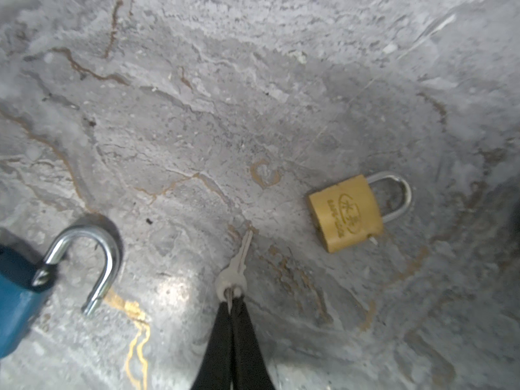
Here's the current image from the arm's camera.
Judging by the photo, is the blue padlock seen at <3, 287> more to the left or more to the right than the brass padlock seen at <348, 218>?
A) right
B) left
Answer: B
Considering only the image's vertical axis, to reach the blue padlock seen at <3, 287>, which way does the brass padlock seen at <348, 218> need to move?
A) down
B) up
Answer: A
